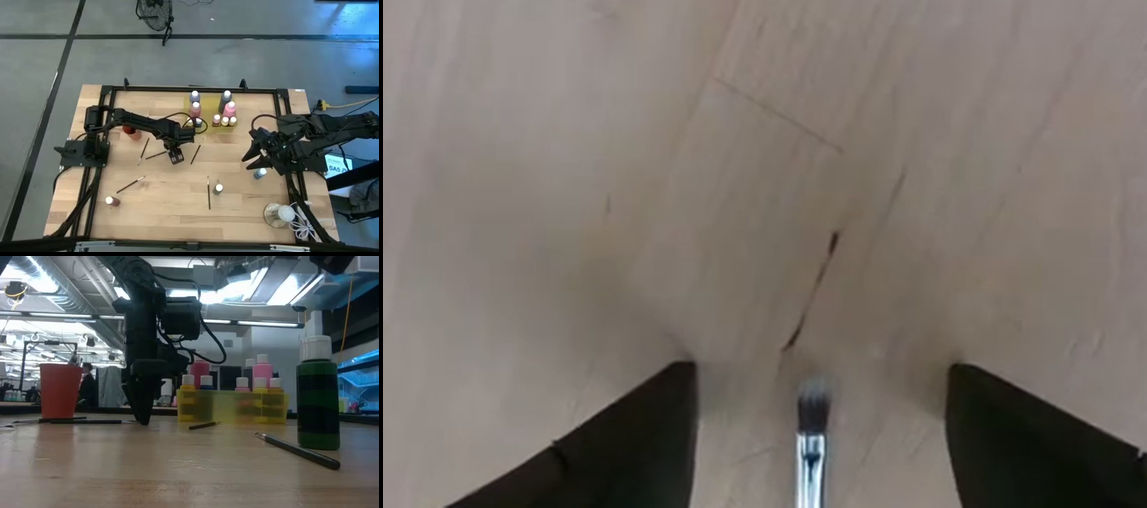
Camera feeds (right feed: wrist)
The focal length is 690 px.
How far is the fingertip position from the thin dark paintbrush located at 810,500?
approx. 16mm
